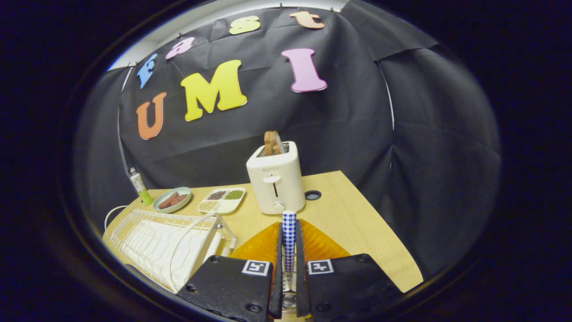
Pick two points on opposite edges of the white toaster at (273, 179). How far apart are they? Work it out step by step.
True span ≈ 11.8 cm
Edges: (251, 184), (300, 174)
Span in the image = √((300 − 251)² + (184 − 174)²) = 50 px
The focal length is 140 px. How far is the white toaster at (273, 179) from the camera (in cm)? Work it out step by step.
Depth = focal length × true span ÷ span in the image = 140 × 11.8 ÷ 50 = 33.0 cm
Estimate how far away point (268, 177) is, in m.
0.310
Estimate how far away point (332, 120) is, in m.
0.611
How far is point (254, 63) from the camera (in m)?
0.494
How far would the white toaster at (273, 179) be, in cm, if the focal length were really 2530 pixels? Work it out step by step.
Depth = focal length × true span ÷ span in the image = 2530 × 11.8 ÷ 50 = 597.1 cm
